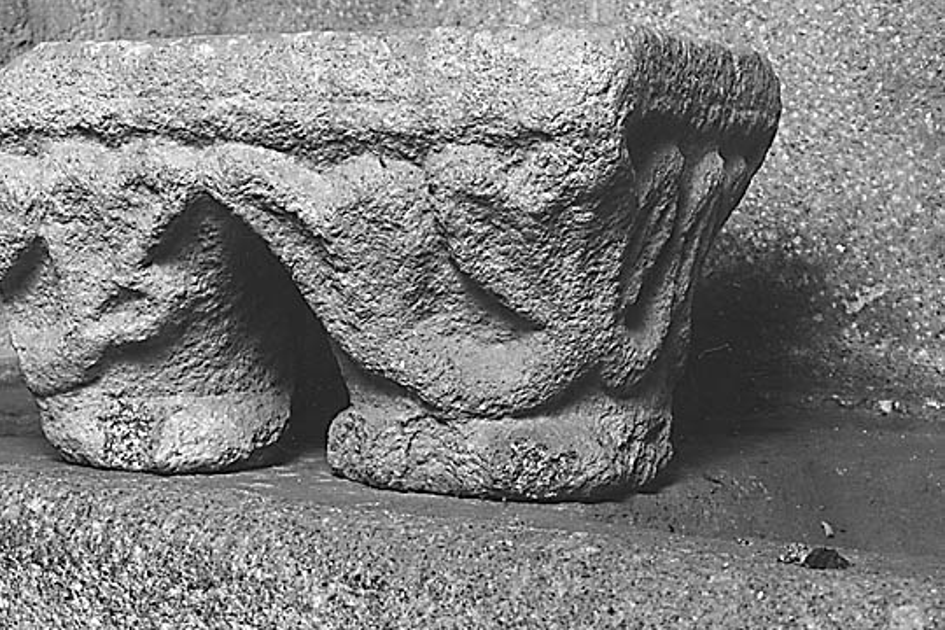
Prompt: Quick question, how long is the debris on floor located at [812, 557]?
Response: 0.03 meters.

